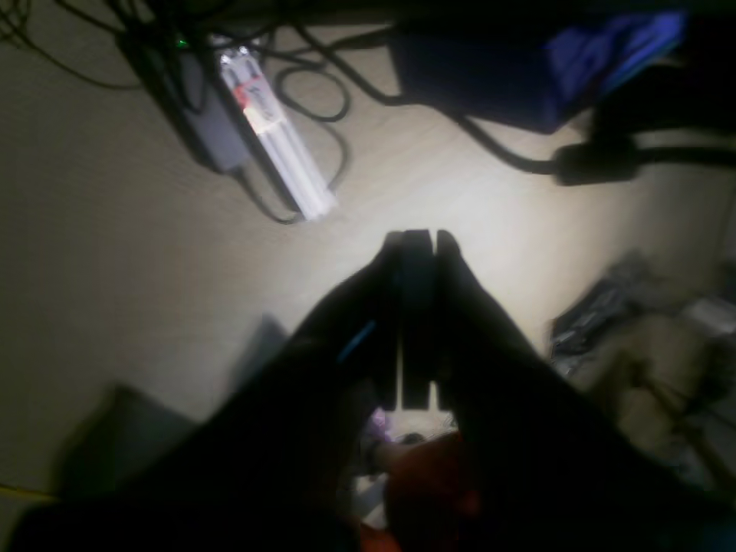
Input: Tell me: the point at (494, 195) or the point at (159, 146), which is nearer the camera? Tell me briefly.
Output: The point at (159, 146) is nearer.
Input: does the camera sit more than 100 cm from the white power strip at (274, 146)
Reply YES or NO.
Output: NO
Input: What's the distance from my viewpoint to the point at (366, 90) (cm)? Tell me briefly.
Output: The point at (366, 90) sits about 80.5 cm away.
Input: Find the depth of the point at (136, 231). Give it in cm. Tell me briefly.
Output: That's 71.2 cm.
